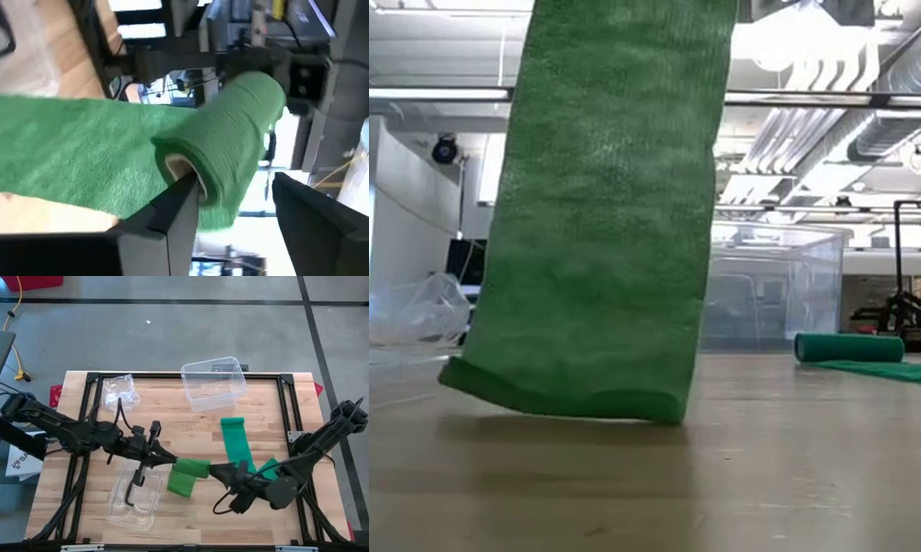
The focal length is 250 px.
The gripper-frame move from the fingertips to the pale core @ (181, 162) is 1.0 inches to the left, 0.2 inches up and 0.2 inches forward.
